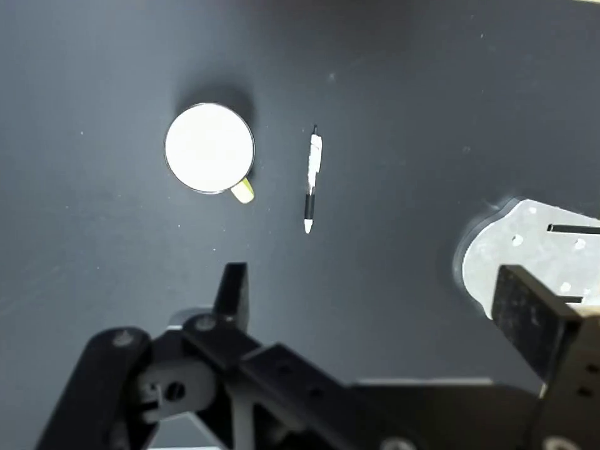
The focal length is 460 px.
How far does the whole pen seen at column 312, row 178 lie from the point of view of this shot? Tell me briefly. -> Around 59.9 cm.
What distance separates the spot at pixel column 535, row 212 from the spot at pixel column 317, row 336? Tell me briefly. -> It comes to 35.4 cm.
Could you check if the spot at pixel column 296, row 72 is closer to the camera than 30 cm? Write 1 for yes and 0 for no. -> 0
